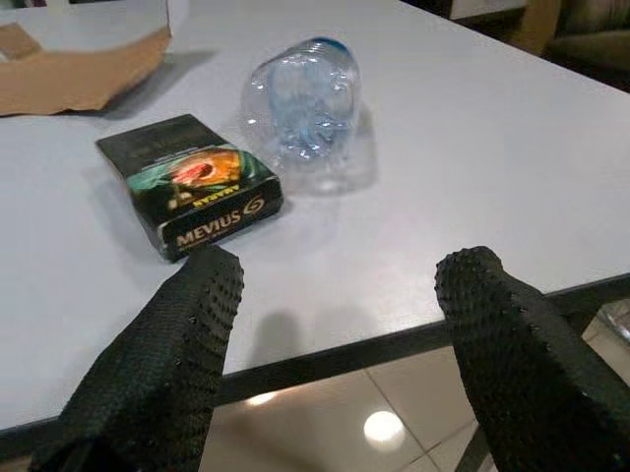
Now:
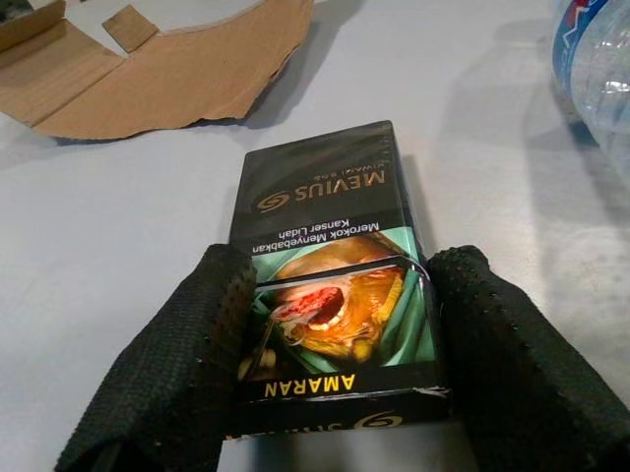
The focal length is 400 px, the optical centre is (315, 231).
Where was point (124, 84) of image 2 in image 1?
[0, 80]
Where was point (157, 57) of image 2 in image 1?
[35, 66]
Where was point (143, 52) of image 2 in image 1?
[23, 61]
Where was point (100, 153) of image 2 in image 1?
out of view
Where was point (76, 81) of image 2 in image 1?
out of view
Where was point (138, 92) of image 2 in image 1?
[13, 88]
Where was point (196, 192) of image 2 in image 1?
[57, 150]
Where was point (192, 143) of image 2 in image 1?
[59, 123]
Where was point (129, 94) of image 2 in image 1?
[4, 88]
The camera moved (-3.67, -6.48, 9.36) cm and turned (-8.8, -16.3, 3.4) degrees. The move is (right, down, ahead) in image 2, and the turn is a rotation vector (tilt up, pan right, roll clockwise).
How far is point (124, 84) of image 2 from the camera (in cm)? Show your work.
Match in image 1: (0, 80)
Lens distortion: small
With the camera's turn undone = (0, 80) rotated by (8.8, 16.3, -3.4) degrees = (133, 51)
Parallax in y = 51 − 84 = -33 px
Pixels from centre = 51 − 231 = -180 px
Depth = (focal length × move down − pixels from centre × move ahead) / parallax = (400 × (-6.48) − (-180) × 9.36) / (-33) = (-2592 − (-1684.8)) / (-33) = -907.2 / (-33) = 27.5 cm
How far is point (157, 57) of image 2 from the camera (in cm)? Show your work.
Match in image 1: (35, 66)
Lens distortion: small
With the camera's turn undone = (35, 66) rotated by (8.8, 16.3, -3.4) degrees = (157, 32)
Parallax in y = 32 − 57 = -25 px
Pixels from centre = 32 − 231 = -199 px
Depth = (focal length × move down − pixels from centre × move ahead) / parallax = (400 × (-6.48) − (-199) × 9.36) / (-25) = (-2592 − (-1862.64)) / (-25) = -729.36 / (-25) = 29.2 cm
